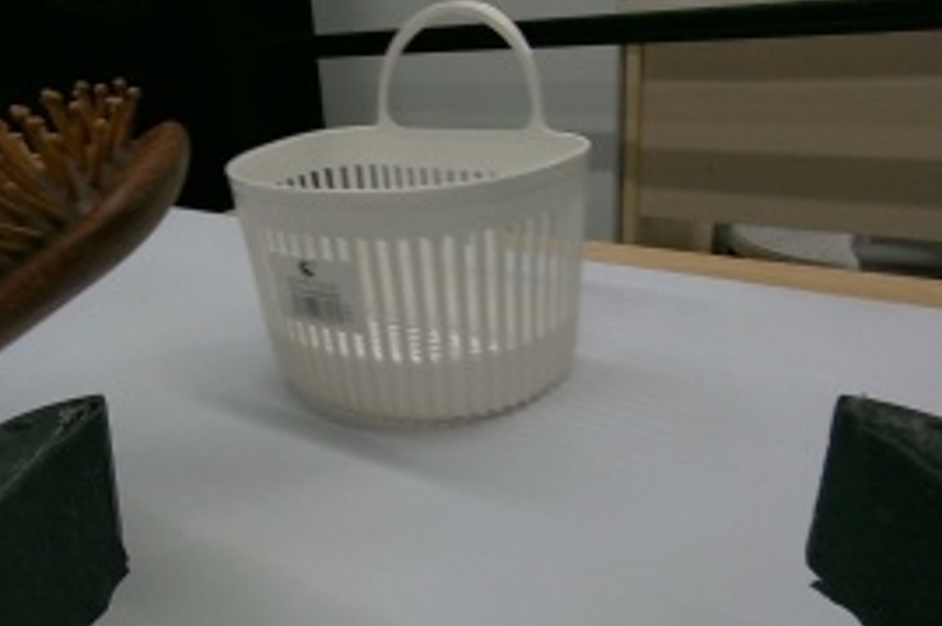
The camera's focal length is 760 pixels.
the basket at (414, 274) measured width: 14.1 centimeters.
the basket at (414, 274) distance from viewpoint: 28.2 centimeters.
